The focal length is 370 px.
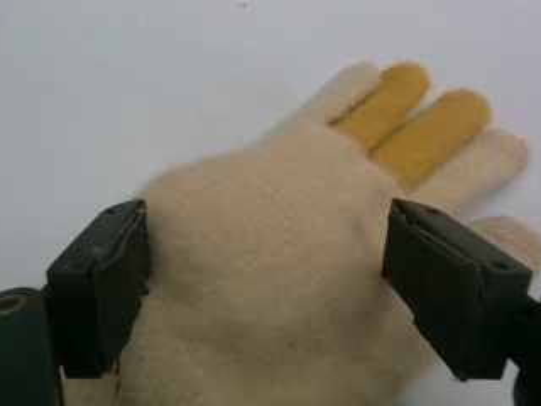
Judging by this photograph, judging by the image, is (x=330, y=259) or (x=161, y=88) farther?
(x=161, y=88)

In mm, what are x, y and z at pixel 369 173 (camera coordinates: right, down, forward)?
(28, -9, 109)

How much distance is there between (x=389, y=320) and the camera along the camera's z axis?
0.095 metres

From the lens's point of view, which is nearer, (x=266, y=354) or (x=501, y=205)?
(x=266, y=354)

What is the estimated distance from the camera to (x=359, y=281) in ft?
0.311

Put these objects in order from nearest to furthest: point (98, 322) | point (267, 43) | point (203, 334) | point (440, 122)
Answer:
point (98, 322)
point (203, 334)
point (440, 122)
point (267, 43)

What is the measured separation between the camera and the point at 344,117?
131 millimetres

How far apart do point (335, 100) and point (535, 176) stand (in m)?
0.086

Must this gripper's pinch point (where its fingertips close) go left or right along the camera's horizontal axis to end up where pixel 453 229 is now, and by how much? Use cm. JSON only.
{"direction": "right", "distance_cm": 4.0}

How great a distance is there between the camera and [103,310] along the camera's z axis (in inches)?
2.51

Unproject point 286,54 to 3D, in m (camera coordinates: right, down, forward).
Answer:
(0.007, -0.070, 0.175)

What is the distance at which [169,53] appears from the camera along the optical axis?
168mm

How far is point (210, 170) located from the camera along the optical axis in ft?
0.326

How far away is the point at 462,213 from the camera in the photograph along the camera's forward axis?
13.6 cm

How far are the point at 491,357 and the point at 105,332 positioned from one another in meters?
0.070

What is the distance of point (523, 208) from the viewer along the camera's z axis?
5.68 inches

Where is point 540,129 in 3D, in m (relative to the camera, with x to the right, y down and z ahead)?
(0.113, -0.031, 0.165)

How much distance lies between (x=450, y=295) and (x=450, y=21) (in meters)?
0.179

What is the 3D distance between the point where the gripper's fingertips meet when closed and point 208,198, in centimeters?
2.5

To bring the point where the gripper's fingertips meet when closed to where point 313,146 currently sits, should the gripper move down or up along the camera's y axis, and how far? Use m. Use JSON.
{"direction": "up", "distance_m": 0.023}

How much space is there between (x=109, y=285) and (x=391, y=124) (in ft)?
0.379

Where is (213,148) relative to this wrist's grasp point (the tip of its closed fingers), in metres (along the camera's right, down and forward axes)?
(-0.021, -0.028, 0.033)

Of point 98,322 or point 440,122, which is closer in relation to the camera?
point 98,322

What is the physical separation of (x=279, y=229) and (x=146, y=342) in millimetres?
42

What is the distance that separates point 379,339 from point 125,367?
6.1 cm

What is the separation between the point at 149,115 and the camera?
14.9cm

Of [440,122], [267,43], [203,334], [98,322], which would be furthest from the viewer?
[267,43]
